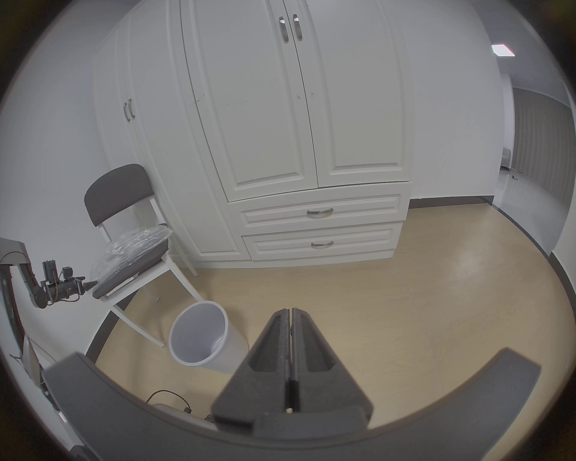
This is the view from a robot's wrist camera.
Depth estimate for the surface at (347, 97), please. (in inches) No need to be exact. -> Estimated at 16 inches.
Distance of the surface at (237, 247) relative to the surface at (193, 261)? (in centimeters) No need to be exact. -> roughly 42 centimeters
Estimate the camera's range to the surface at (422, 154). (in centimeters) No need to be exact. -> It's about 89 centimeters away.
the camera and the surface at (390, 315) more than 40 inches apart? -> no
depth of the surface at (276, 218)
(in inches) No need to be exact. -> 27 inches.
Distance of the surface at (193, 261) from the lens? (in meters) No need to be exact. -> 0.97 meters or so.
